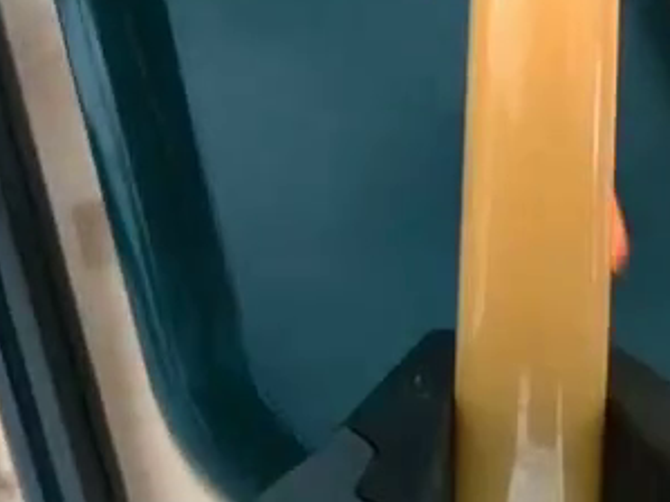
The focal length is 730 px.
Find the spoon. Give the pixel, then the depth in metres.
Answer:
[538,93], 0.078 metres

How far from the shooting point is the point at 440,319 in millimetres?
231

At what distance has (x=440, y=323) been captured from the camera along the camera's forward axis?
0.231 metres

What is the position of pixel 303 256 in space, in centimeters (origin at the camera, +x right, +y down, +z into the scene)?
(-0.9, 0.2, 23.2)

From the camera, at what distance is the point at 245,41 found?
0.221 meters

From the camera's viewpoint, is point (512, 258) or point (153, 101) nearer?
point (512, 258)

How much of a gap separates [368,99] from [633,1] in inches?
3.20

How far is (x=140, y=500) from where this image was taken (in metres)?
0.271

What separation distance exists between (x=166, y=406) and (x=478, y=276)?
19.3 centimetres

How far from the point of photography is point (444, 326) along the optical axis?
23.1 cm

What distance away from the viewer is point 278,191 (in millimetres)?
229

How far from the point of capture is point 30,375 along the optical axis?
0.256 m

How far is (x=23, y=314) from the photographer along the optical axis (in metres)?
0.250

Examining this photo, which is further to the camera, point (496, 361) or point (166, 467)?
point (166, 467)

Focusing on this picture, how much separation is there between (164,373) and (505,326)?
0.619 ft

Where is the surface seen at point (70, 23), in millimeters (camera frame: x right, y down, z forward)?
(-74, -65, 217)

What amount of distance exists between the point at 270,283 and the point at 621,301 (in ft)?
0.366

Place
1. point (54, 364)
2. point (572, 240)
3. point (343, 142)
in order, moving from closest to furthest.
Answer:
1. point (572, 240)
2. point (343, 142)
3. point (54, 364)
